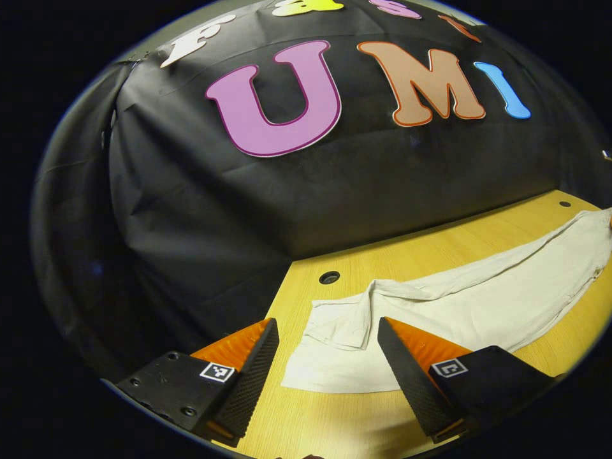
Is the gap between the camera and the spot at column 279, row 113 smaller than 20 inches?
Yep
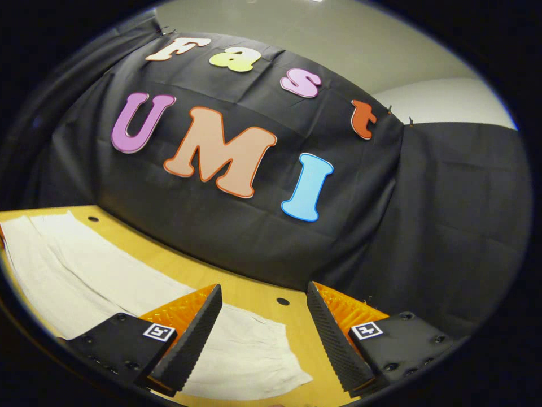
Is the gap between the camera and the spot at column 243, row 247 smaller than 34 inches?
Yep
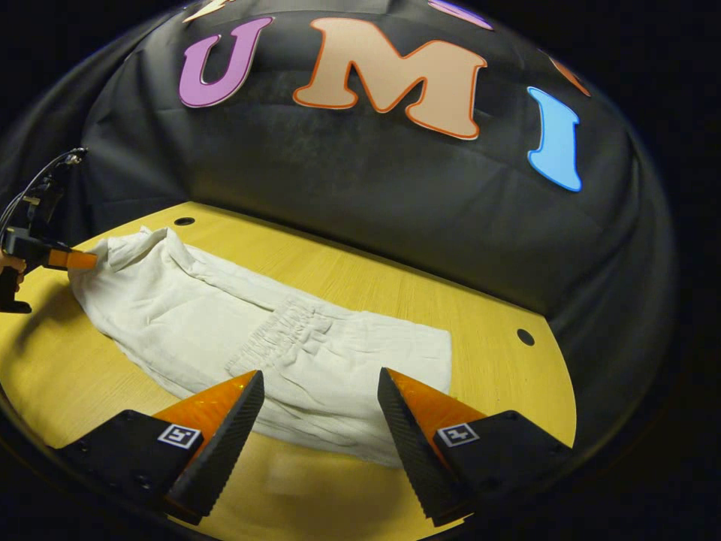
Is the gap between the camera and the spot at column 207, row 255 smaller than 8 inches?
Nope
